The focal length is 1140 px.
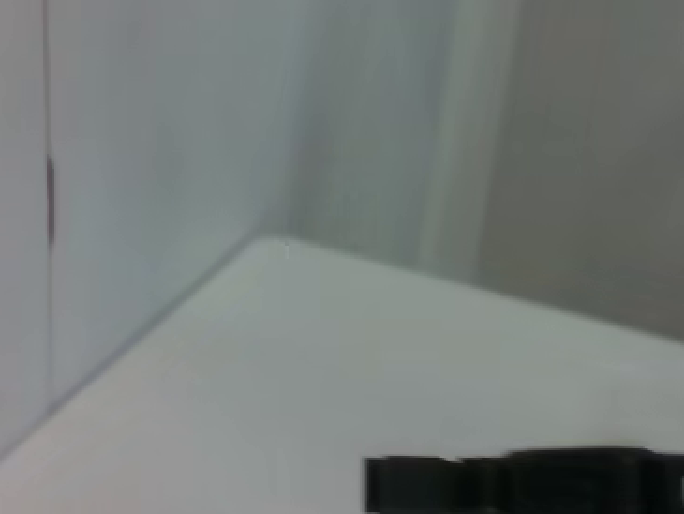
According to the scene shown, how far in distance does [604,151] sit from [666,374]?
0.734 meters

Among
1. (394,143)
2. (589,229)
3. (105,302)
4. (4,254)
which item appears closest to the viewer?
(4,254)

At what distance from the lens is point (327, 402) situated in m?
0.657

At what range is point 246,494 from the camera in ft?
1.906

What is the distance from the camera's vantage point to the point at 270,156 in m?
0.800

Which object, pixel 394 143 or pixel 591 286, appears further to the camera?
pixel 591 286

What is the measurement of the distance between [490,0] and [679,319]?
510 millimetres

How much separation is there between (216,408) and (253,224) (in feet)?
0.649

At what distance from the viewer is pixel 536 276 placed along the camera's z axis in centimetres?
152.9

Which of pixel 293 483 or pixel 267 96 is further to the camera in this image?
pixel 267 96

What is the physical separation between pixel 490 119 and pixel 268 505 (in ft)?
2.971

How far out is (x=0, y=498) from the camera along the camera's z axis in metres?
0.557

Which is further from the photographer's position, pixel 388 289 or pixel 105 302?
pixel 388 289

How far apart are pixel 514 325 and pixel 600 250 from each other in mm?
758

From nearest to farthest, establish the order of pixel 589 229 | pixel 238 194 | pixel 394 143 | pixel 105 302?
pixel 105 302 → pixel 238 194 → pixel 394 143 → pixel 589 229

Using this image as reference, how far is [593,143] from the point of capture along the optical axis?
4.697 feet

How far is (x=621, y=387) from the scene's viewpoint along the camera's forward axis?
28.20 inches

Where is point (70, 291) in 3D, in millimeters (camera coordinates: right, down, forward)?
(-141, 18, 597)

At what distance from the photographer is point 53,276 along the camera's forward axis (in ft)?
1.890

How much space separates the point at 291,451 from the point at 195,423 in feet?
0.181

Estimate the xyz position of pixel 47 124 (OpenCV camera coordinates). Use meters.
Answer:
(-0.136, -0.061, 0.534)

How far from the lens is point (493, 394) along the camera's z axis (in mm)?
688

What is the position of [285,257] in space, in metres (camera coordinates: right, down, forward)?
(-0.039, 0.001, 0.801)
